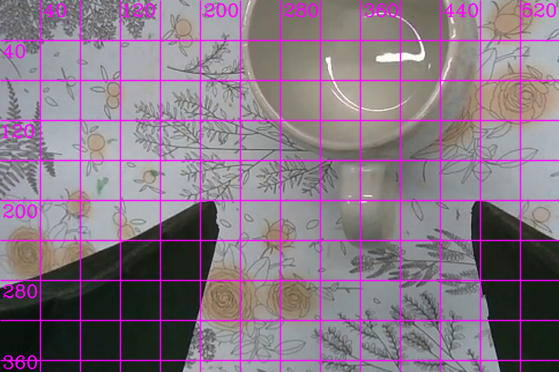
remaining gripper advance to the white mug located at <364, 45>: 120 millimeters
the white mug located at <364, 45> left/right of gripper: Right
